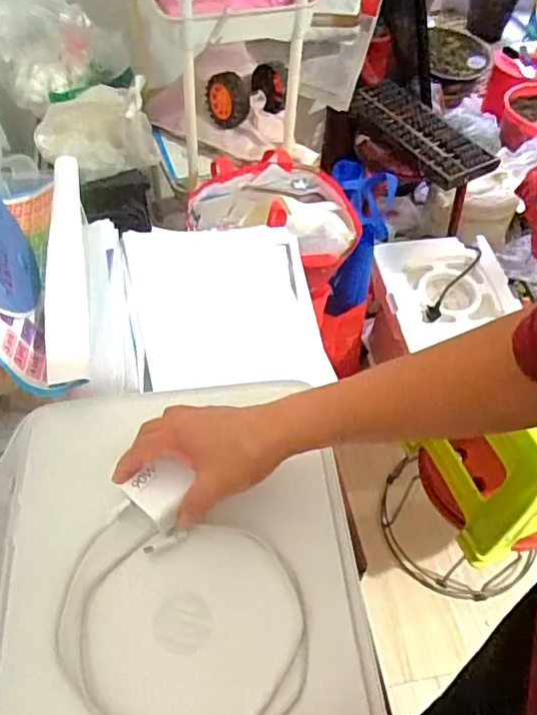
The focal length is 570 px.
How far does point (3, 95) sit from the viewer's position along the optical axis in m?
1.014

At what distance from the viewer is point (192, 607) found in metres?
0.414

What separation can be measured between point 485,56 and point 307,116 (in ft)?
3.931

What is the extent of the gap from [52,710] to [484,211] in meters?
1.675

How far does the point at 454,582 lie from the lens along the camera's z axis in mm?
1253

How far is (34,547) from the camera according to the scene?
0.453 meters

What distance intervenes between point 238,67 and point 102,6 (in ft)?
1.470

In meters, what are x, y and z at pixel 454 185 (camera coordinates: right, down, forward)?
(0.443, -0.409, 1.356)

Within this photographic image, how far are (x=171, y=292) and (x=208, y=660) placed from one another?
1.695ft

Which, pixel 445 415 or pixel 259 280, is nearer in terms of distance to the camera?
pixel 445 415

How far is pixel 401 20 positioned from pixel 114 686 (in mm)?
2234

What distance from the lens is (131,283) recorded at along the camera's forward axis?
77.2 cm

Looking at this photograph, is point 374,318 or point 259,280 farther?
point 374,318

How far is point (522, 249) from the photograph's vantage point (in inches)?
67.47

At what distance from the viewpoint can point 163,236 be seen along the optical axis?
830 millimetres

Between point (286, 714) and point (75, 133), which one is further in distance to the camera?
point (75, 133)

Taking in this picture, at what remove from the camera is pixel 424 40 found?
7.266 ft

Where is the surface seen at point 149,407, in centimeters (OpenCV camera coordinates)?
(-10.8, 4.6, 51.4)

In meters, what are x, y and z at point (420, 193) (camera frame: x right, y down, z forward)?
(0.490, -0.528, 1.835)

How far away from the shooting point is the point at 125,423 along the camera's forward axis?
50.0 cm

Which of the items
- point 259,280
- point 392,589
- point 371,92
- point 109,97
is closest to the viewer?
point 259,280

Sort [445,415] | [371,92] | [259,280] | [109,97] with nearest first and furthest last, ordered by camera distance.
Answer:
[445,415]
[259,280]
[109,97]
[371,92]

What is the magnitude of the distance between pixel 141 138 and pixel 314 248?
338 mm
